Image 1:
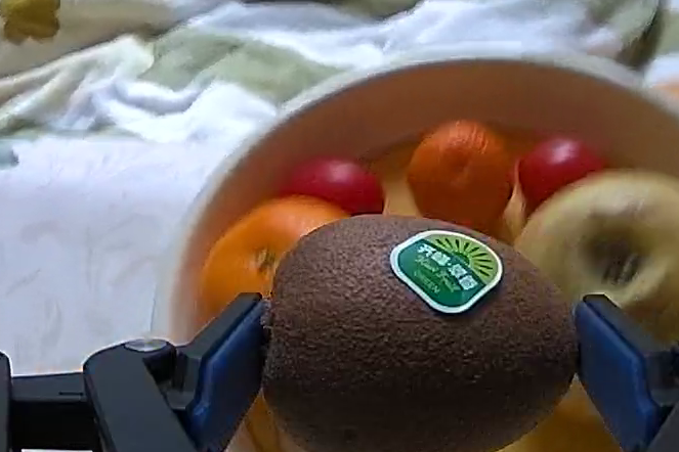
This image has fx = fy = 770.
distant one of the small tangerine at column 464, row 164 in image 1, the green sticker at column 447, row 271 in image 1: the small tangerine
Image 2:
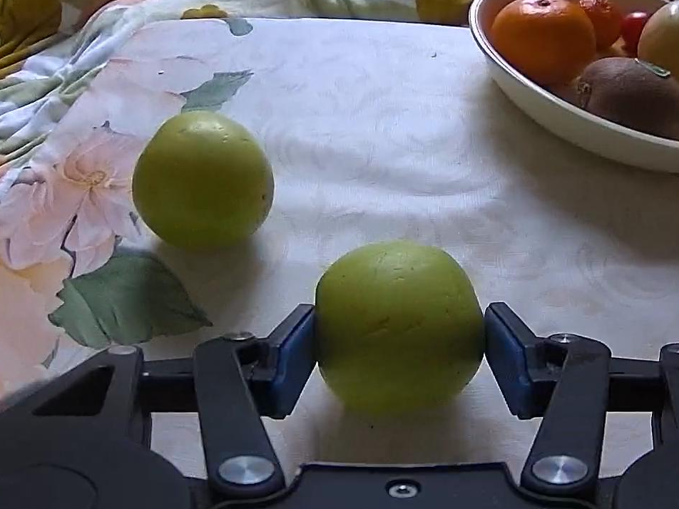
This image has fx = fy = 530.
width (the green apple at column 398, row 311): 1.7 inches
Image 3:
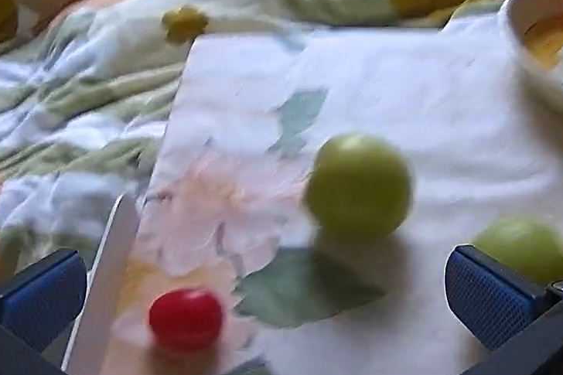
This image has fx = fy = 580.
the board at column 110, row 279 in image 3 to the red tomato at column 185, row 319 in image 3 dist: 1.7 inches
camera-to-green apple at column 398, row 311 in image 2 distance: 4.9 inches
